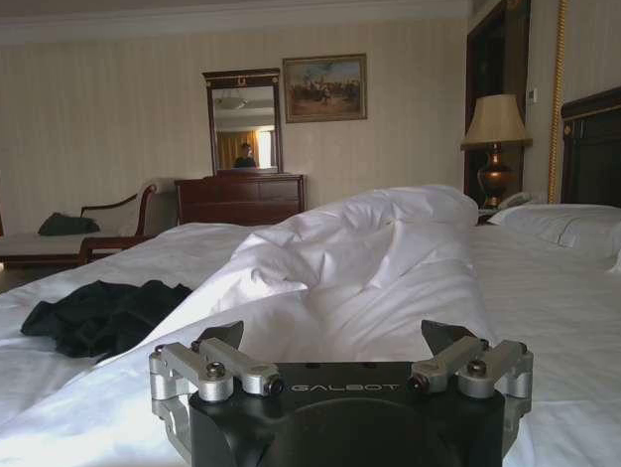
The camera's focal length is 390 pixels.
the surface at [426, 308] or the surface at [263, 128] in front ... surface at [426, 308]
distance from the surface at [439, 219] to the surface at [426, 308] (metres) ... 0.316
real distance the surface at [263, 128] to the surface at [567, 167] (metres) ... 2.649
the surface at [600, 261] depth (from camera) (metres) ... 1.172
